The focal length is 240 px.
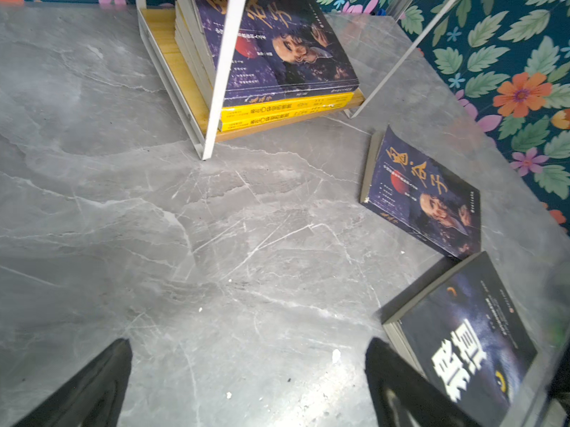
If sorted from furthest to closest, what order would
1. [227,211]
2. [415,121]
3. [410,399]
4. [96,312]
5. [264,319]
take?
[415,121], [227,211], [264,319], [96,312], [410,399]

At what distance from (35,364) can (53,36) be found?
1.138ft

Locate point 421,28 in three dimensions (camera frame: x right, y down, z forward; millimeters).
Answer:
(363, -471, 720)

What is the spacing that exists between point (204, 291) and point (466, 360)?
0.329m

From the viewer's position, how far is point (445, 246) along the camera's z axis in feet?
1.324

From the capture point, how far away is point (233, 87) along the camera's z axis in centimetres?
24.0

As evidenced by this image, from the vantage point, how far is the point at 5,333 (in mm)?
152

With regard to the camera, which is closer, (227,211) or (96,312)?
(96,312)

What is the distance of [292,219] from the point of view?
31.0 centimetres

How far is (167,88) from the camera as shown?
298 millimetres

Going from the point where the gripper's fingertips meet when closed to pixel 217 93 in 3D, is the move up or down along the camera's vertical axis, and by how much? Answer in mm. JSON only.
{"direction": "up", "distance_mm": 149}

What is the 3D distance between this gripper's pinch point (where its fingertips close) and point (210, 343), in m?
0.149

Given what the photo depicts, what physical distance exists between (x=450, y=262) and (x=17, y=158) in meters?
0.572

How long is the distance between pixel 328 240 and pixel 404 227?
138 millimetres

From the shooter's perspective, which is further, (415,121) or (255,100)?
(415,121)

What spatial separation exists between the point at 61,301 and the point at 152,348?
85mm

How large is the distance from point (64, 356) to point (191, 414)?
0.112m

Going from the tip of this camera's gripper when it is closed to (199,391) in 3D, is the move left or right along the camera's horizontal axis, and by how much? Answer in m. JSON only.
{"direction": "left", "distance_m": 0.060}

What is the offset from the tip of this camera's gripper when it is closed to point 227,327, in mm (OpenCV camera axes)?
(-42, 53, 135)

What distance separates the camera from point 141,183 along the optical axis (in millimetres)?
241

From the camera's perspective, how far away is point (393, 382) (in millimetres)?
83

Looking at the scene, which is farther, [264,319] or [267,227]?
[267,227]

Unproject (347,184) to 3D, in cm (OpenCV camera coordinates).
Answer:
(9.0, -4.0, 38.0)

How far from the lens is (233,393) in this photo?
209 mm

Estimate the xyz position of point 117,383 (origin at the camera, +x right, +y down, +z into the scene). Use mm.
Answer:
(-58, 55, 74)

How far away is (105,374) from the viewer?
6.8 centimetres

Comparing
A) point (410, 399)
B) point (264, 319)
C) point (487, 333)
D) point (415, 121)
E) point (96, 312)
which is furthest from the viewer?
point (415, 121)
